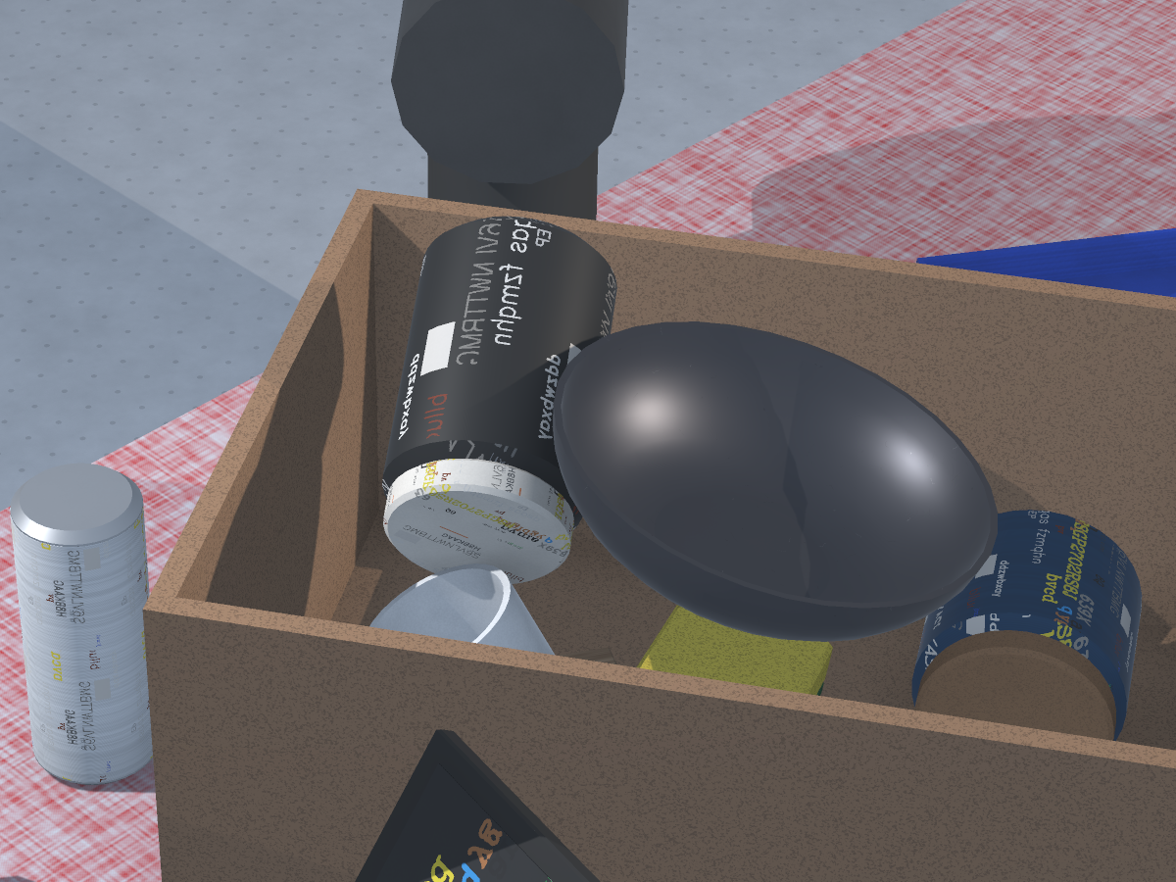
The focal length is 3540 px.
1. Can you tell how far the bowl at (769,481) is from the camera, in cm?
around 144 cm
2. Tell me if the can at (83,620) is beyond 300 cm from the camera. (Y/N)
N
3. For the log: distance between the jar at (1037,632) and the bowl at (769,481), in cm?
around 12 cm
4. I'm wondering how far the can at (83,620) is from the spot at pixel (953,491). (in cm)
around 35 cm
